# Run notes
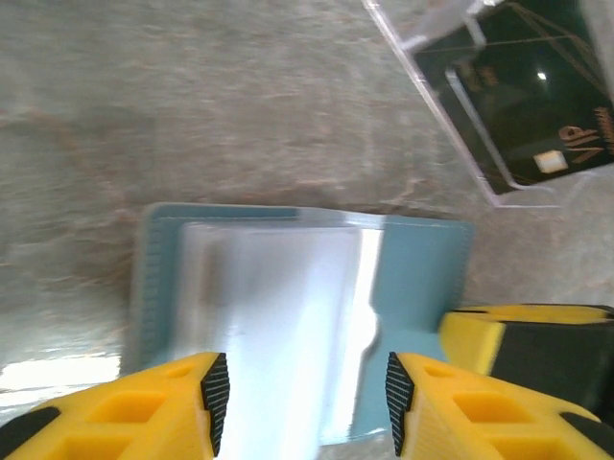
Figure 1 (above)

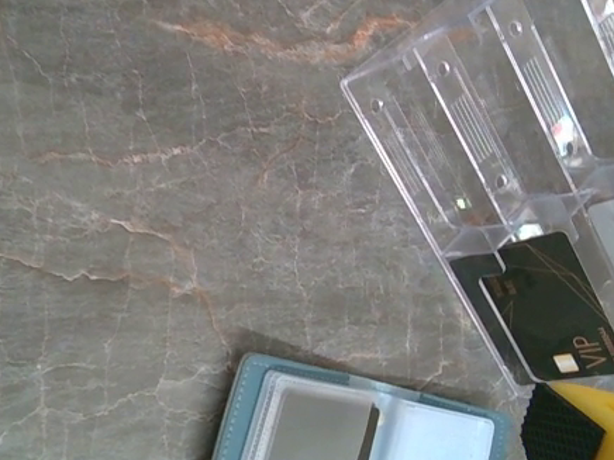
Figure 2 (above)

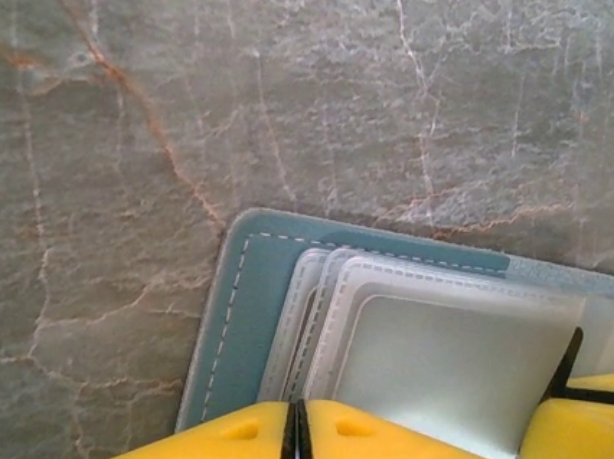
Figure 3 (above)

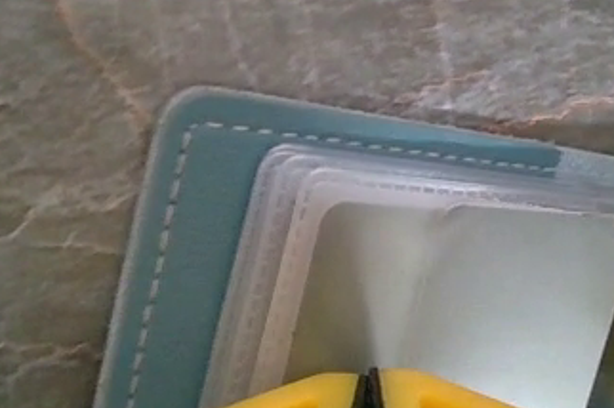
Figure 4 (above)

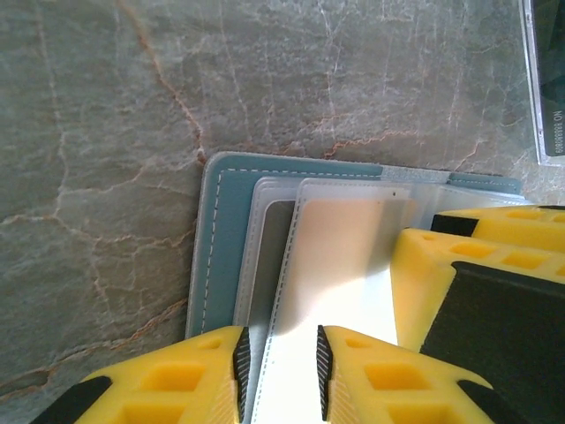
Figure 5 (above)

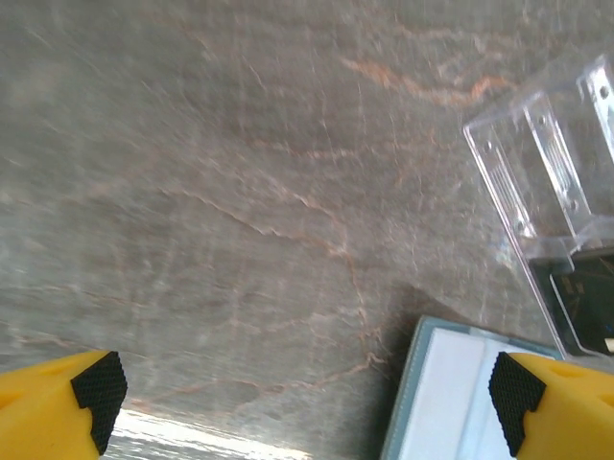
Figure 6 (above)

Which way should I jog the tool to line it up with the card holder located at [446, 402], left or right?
Right
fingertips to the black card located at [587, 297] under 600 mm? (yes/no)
Yes
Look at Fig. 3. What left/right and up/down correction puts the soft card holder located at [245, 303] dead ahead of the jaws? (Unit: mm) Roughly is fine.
8 mm left, 20 mm up
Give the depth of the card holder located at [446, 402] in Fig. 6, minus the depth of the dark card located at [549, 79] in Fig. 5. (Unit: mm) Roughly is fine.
83 mm
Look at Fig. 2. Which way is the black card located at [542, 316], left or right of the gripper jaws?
Right
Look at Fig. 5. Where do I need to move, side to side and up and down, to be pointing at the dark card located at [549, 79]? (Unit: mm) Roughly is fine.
110 mm right, 59 mm up
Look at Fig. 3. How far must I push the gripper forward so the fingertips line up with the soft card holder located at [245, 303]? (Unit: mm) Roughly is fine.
About 6 mm
